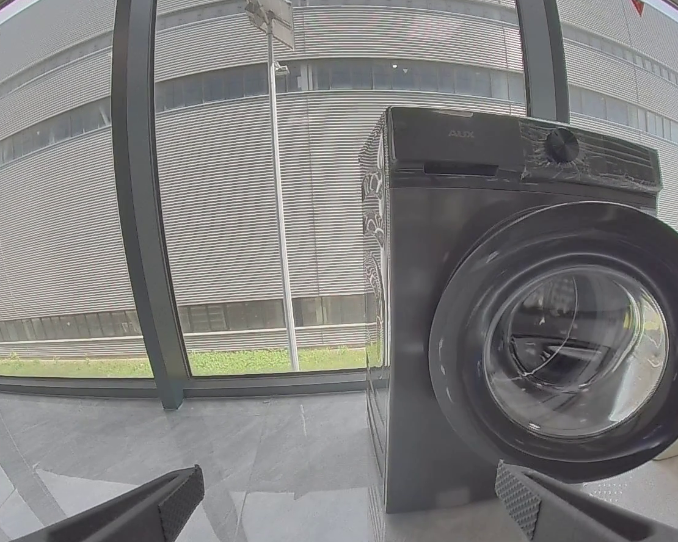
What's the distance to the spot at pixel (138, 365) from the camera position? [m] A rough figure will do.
1.21 meters

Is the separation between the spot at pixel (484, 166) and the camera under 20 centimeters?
No

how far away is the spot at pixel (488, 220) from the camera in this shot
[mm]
479 millimeters

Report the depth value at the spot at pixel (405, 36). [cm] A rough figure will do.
102 centimeters

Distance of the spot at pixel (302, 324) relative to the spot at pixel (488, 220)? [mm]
868 millimeters

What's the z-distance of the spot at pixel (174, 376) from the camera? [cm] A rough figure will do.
111 centimeters

